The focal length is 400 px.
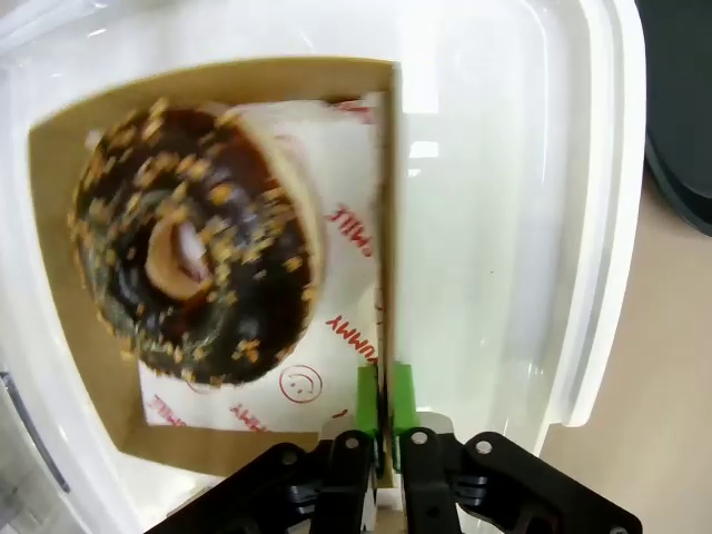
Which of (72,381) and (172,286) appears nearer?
(172,286)

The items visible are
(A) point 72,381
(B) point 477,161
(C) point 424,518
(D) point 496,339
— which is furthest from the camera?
(A) point 72,381

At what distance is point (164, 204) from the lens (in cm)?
10.2

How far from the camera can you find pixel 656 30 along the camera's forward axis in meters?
0.104

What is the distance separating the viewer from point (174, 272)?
118mm

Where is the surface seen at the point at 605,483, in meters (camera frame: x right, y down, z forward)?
(0.151, 0.127, 0.187)

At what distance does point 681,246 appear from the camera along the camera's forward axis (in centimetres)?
13.5

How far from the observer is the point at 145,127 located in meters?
0.098

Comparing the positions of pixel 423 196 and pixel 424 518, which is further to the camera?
pixel 423 196

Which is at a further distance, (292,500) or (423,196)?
(423,196)

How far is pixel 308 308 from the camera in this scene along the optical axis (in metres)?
0.118

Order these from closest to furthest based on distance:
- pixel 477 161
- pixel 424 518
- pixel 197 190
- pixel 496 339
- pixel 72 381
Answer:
pixel 424 518 < pixel 197 190 < pixel 477 161 < pixel 496 339 < pixel 72 381

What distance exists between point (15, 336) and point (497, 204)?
0.253 meters

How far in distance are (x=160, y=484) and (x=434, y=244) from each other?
0.205 m

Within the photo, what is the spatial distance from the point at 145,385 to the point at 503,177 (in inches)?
6.81

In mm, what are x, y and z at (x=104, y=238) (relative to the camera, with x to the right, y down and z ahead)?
(-78, -11, 108)

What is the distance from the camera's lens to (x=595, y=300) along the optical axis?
4.59 inches

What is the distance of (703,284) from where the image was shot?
139 millimetres

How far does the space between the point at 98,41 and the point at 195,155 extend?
85mm

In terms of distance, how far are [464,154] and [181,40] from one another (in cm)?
10.7

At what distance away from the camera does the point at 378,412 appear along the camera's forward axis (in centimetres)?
12.3

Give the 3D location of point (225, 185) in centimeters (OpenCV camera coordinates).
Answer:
(-3.3, -2.2, 9.8)

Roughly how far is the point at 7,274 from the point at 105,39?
13.3 cm
